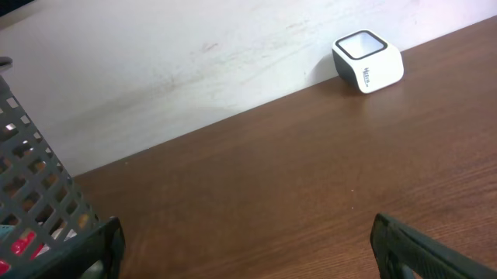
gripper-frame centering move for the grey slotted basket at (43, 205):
left 9.4 in, then down 4.9 in
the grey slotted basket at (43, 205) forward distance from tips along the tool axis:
6.1 in
